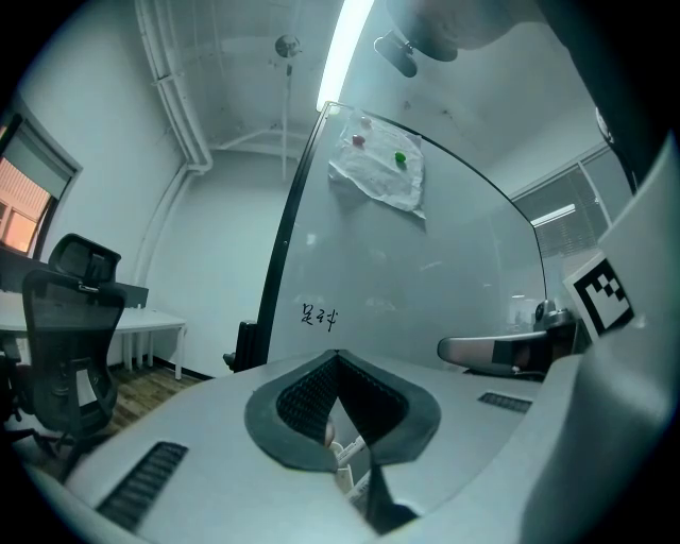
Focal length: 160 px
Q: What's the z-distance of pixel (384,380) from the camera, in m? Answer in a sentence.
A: Measured from the camera, pixel (384,380) is 0.06 m away.
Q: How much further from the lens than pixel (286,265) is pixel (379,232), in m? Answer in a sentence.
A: The extra depth of pixel (379,232) over pixel (286,265) is 0.04 m.
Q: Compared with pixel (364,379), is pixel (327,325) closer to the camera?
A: No.
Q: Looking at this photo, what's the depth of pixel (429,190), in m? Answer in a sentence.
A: Pixel (429,190) has a depth from the camera of 0.30 m.
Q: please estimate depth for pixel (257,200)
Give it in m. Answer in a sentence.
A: Pixel (257,200) appears at a camera distance of 1.90 m.
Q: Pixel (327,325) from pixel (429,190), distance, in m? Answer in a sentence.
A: The direct distance between pixel (327,325) and pixel (429,190) works out to 0.35 m.
